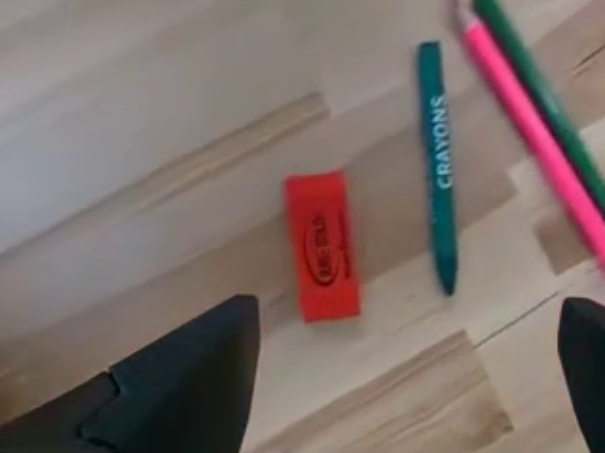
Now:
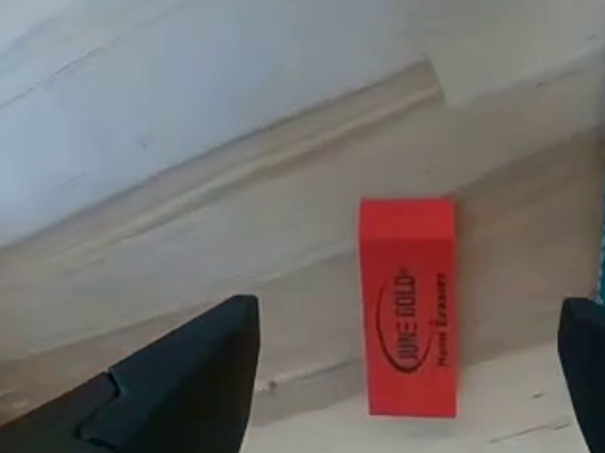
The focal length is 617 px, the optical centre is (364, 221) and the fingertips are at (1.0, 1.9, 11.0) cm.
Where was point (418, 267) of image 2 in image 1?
[326, 212]
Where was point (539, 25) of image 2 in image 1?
[375, 67]
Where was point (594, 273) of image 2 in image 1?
[429, 204]
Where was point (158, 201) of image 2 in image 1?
[141, 197]
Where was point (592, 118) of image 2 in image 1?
[411, 117]
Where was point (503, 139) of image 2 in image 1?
[365, 132]
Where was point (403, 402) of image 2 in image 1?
[325, 308]
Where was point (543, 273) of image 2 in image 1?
[400, 210]
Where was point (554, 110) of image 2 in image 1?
[390, 115]
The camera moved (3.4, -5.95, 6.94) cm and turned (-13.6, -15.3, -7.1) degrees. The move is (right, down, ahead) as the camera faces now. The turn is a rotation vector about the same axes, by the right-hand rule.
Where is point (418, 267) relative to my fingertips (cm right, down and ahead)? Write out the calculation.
In image 1: (326, 212)
Lens distortion: small
Corrected for the turn = (326, 212) rotated by (13.6, 15.3, 7.1) degrees = (506, 66)
Parallax in y = 66 − 267 = -201 px
Pixels from centre = 66 − 221 = -155 px
Depth = (focal length × move down − pixels from centre × move ahead) ÷ parallax = (617 × (-5.95) − (-155) × 6.94) ÷ (-201) = (-3671.15 − (-1075.7)) ÷ (-201) = -2595.45 ÷ (-201) = 12.9 cm
Right of the camera = (x − centre x) × depth ÷ focal length = (418 − 364) × 12.9 ÷ 617 = 1.1 cm
Down from the camera = (y − centre y) × depth ÷ focal length = (267 − 221) × 12.9 ÷ 617 = 1.0 cm
Offset = (right, down, depth) − fingertips = (1.1, 1.0, 12.9) − (1.0, 1.9, 11.0) = (0.1, -0.9, 1.9) cm
Would the fingertips close on that exact spot? no
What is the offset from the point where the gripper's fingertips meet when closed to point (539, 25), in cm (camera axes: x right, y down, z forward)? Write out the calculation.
In image 1: (375, 67)
Lens distortion: small
Corrected for the turn = (375, 67) rotated by (13.6, 15.3, 7.1) degrees = (587, -100)
Parallax in y = -100 − 25 = -125 px
Pixels from centre = -100 − 221 = -321 px
Depth = (focal length × move down − pixels from centre × move ahead) ÷ parallax = (617 × (-5.95) − (-321) × 6.94) ÷ (-125) = (-3671.15 − (-2227.74)) ÷ (-125) = -1443.41 ÷ (-125) = 11.5 cm
Right of the camera = (x − centre x) × depth ÷ focal length = (539 − 364) × 11.5 ÷ 617 = 3.3 cm
Down from the camera = (y − centre y) × depth ÷ focal length = (25 − 221) × 11.5 ÷ 617 = -3.7 cm
Offset = (right, down, depth) − fingertips = (3.3, -3.7, 11.5) − (1.0, 1.9, 11.0) = (2.3, -5.6, 0.5) cm
Would the fingertips close on that exact spot? no
